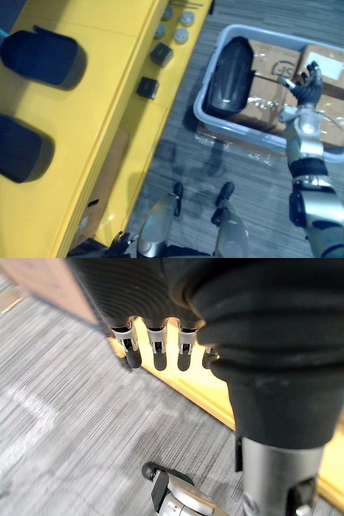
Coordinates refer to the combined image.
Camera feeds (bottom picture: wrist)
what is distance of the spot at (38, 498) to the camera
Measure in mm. The depth is 517 millimetres.
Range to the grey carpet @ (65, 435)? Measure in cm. That's 57.4 centimetres.
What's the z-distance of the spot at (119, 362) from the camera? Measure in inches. Somewhere near 26.4 inches.
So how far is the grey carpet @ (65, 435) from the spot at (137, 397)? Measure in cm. 27.9 centimetres or so.
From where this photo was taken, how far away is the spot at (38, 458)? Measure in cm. That's 54.9 centimetres.
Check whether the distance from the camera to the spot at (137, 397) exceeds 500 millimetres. yes
